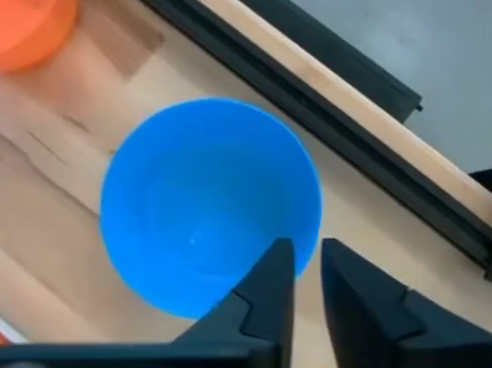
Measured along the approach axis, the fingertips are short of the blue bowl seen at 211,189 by 15 centimetres.
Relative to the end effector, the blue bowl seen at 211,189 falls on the left.
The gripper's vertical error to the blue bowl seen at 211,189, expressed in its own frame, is 4 centimetres down.
